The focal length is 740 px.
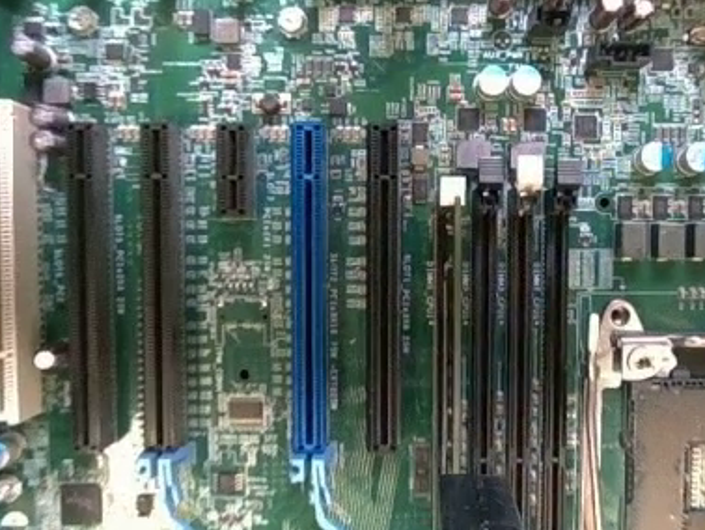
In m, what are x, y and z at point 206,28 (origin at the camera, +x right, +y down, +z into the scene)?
(-0.040, -0.065, 0.207)

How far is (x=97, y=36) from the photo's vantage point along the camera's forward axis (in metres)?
0.211

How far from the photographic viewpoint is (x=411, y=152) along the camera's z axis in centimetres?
20.6

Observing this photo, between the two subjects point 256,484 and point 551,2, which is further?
point 256,484

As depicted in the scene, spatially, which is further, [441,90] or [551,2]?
[441,90]

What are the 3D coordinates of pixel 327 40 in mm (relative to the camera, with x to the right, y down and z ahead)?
(-7, -63, 208)

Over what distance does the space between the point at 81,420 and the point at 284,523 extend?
2.47 inches

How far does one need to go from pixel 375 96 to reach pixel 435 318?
0.064m

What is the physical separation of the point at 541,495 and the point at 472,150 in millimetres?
100

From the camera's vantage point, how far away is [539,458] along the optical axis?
0.670 ft

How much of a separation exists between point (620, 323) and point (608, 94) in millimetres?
65

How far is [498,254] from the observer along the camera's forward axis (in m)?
0.204

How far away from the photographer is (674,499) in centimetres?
20.3

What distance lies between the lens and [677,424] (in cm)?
20.2

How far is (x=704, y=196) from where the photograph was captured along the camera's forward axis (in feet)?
0.660

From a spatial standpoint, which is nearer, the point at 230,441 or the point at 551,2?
the point at 551,2

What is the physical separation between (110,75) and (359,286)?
0.296 feet

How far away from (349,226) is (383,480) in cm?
7.3

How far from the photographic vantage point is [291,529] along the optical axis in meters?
0.210

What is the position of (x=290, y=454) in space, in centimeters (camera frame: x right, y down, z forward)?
(-1.7, 5.3, 20.4)

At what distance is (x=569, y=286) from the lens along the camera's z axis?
0.669ft
